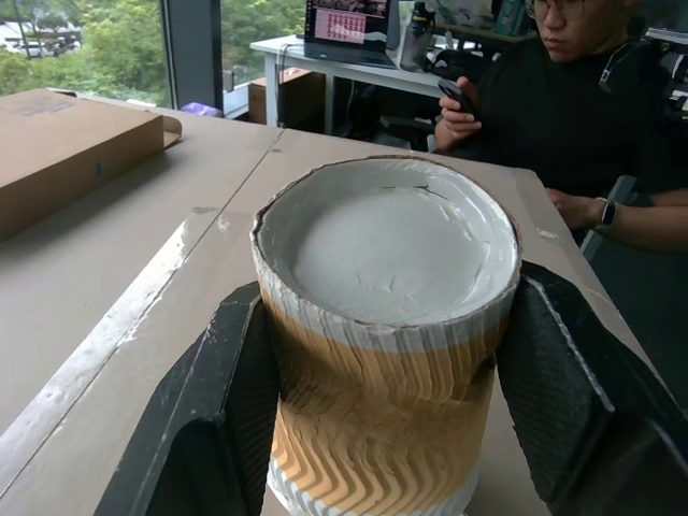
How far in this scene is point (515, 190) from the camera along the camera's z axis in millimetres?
574

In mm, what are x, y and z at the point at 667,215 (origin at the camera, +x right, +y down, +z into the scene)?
(609, -82, 791)

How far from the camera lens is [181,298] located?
12.48 inches

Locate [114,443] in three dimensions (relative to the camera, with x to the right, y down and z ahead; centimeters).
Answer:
(-12.1, 9.7, 22.1)

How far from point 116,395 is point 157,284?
10.1 centimetres

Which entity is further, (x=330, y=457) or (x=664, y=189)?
(x=664, y=189)

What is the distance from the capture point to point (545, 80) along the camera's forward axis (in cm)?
82.3

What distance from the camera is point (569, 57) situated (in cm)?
79.5

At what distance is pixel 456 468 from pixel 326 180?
70 mm

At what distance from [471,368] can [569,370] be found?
1.8 centimetres

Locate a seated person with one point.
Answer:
[582, 97]

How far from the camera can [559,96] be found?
813 mm

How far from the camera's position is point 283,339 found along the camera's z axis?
0.080m

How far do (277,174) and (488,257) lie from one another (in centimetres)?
44.6

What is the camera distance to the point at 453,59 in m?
1.195

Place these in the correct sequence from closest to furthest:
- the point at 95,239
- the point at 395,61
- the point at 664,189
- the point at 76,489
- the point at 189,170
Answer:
the point at 76,489
the point at 95,239
the point at 189,170
the point at 664,189
the point at 395,61

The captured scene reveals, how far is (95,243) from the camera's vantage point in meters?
0.355

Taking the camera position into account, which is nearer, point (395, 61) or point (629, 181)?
point (629, 181)
